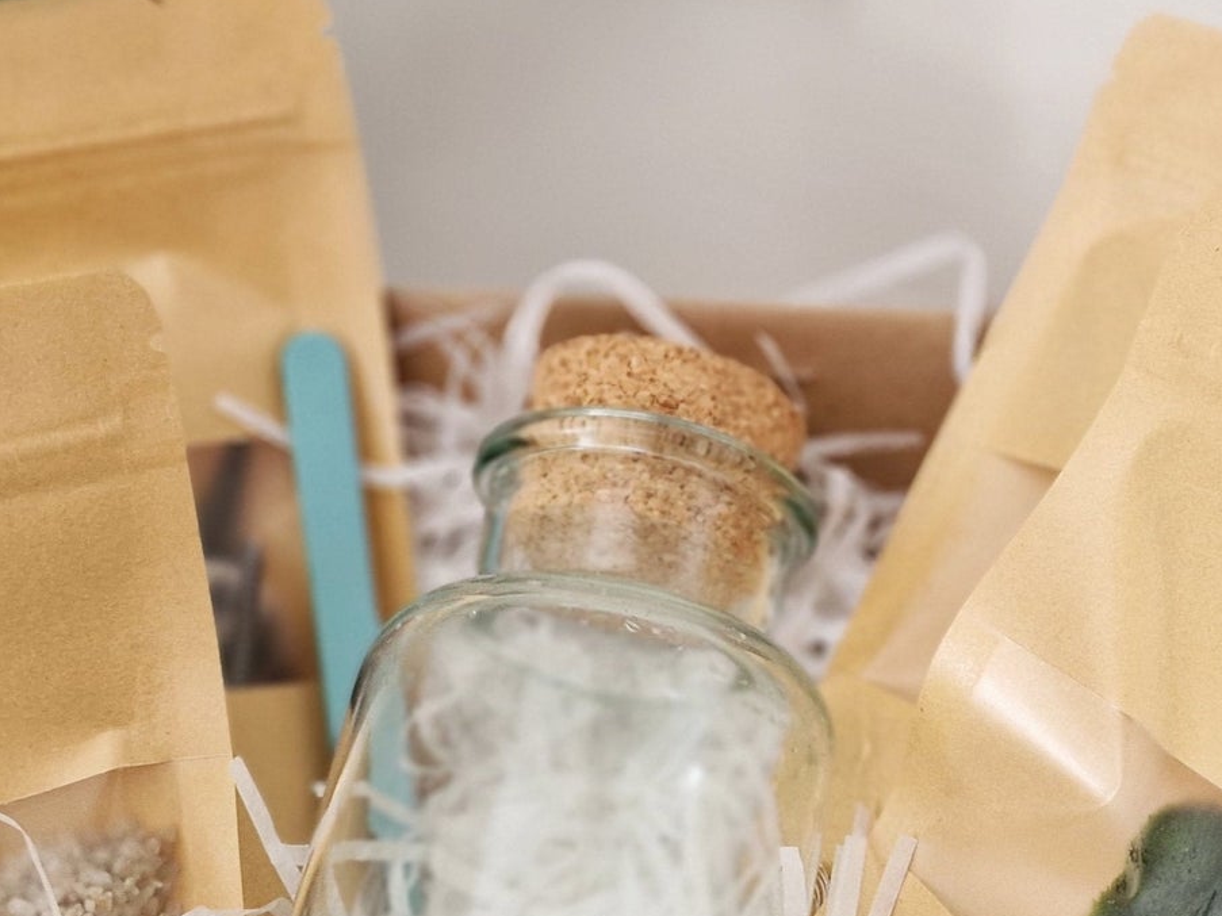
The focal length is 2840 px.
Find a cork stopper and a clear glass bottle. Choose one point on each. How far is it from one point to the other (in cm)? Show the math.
Cork stopper: pixel (652, 474), depth ≈ 36.9 cm
Clear glass bottle: pixel (546, 878), depth ≈ 36.3 cm
Difference in the image plane ≈ 5.4 cm
Depth difference = 36.9 − 36.3 = 0.6 cm
Total distance = √(difference in the image plane² + depth difference²) = √(5.4² + 0.6²) = 5.4 cm
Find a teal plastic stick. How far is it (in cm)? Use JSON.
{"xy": [330, 513], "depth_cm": 41.2}
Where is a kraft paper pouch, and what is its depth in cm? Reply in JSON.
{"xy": [49, 195], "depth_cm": 40.1}
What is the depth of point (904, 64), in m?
0.513
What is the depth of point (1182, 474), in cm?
34.9
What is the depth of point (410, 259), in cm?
57.1
